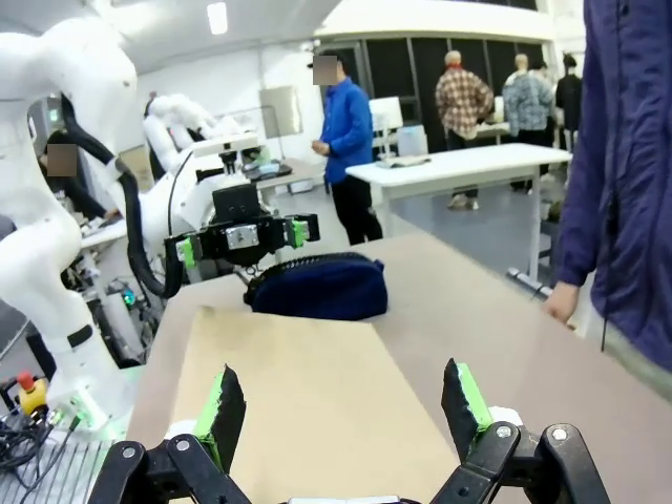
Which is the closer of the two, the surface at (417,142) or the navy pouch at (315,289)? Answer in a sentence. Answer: Looking at the surface at (417,142) and the navy pouch at (315,289), what sits nearer the lens is the navy pouch at (315,289).
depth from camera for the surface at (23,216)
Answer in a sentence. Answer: The z-distance from the camera to the surface at (23,216) is 49.2 centimetres.
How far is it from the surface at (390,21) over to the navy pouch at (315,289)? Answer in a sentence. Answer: The surface at (390,21) and the navy pouch at (315,289) sit about 605.6 centimetres from each other.
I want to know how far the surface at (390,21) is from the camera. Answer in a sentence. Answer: In this image, the depth of the surface at (390,21) is roughly 518.1 centimetres.
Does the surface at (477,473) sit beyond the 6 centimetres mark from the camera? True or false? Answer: True
